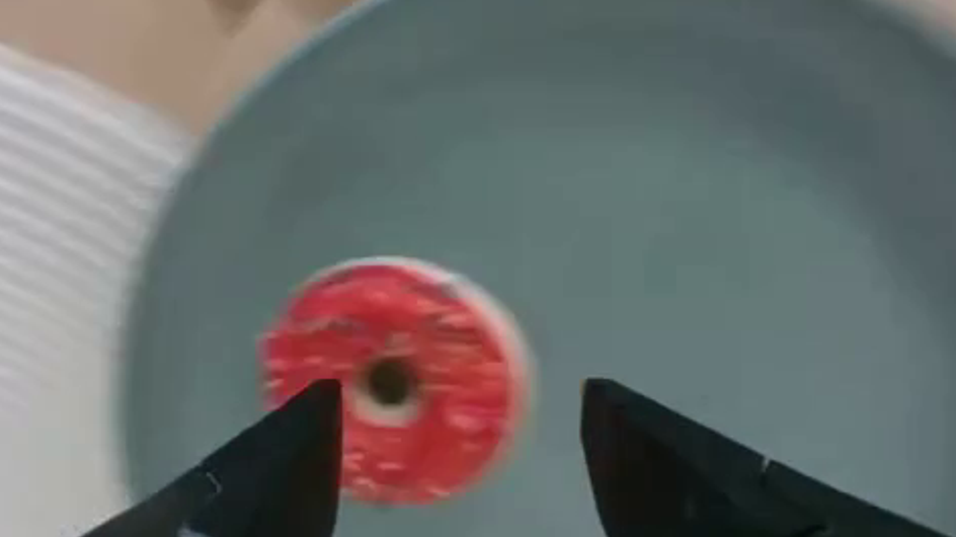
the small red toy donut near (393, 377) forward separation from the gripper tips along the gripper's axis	18 millimetres.
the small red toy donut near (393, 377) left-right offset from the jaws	14 millimetres left.
